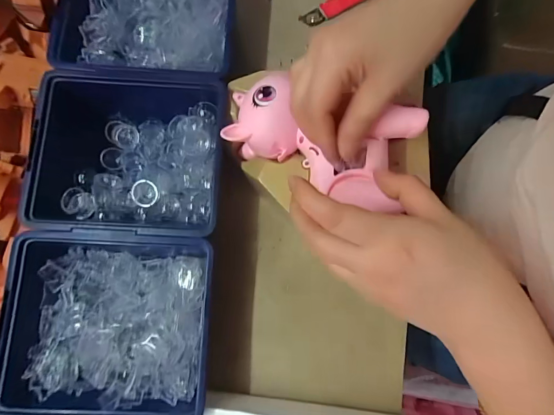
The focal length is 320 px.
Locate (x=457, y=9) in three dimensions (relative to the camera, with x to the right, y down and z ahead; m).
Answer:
(0.109, -0.119, 0.194)

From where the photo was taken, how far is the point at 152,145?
333 millimetres

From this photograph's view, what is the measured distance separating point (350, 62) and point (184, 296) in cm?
23.1

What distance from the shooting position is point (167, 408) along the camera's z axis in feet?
0.83

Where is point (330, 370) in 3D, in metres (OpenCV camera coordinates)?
(0.048, 0.147, 0.290)

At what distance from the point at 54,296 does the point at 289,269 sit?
20.6cm

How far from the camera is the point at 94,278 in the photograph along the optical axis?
0.29 meters

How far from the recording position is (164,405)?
254 millimetres

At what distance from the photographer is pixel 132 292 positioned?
29.5cm

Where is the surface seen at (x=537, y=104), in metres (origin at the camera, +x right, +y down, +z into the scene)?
(0.240, -0.095, 0.297)

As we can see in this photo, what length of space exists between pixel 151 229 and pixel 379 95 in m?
0.20

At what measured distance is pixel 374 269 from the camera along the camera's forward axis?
185 mm

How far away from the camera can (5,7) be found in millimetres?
327

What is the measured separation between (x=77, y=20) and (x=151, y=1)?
0.07 m

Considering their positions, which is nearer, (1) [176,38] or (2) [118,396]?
(2) [118,396]

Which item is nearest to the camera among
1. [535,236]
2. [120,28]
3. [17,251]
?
[535,236]

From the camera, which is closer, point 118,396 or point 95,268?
point 118,396

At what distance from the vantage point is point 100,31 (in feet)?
1.04

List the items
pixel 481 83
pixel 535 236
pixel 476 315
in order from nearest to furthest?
pixel 476 315 → pixel 535 236 → pixel 481 83

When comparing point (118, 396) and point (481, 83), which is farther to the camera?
point (481, 83)

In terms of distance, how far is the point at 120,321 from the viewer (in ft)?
0.94

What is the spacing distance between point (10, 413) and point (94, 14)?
0.35 metres

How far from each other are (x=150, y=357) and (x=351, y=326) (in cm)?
17.6
